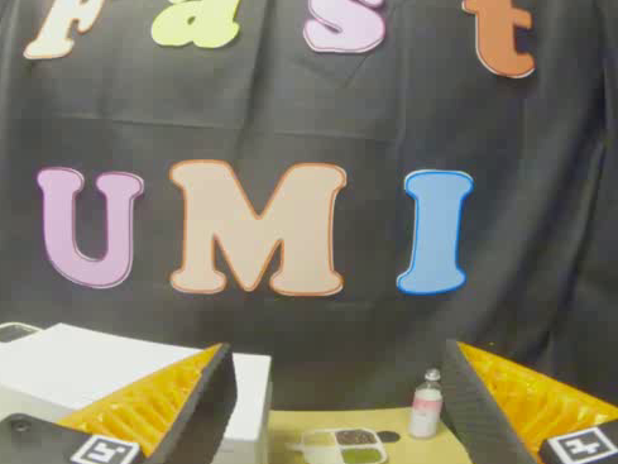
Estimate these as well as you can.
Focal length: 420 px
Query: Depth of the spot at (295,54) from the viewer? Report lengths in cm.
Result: ~81.7 cm
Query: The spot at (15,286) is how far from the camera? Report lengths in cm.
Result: ~76.0 cm
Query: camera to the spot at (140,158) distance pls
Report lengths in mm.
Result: ~817 mm
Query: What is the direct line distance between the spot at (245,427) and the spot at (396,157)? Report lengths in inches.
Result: ~25.8 in
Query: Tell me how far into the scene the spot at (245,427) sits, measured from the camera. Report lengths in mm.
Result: ~448 mm
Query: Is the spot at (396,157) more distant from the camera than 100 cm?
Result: no
